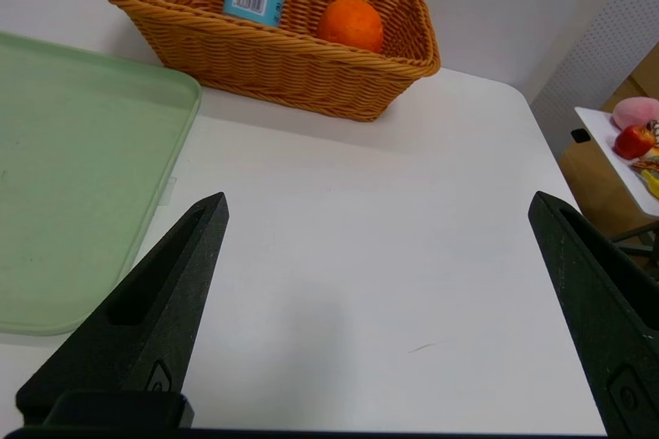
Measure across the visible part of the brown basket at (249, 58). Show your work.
Actual size ≈ 26.4 cm
Opposite edges: (161, 60), (439, 60)
Apparent size = 439 - 161 = 278 px
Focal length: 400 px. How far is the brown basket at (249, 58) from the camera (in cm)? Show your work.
Depth = focal length · actual size / apparent size = 400 · 26.4 / 278 = 38.0 cm
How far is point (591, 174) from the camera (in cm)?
198.2
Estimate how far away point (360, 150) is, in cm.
40.1
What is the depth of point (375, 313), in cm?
28.5
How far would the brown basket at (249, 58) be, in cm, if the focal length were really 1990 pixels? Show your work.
Depth = focal length · actual size / apparent size = 1990 · 26.4 / 278 = 189.0 cm
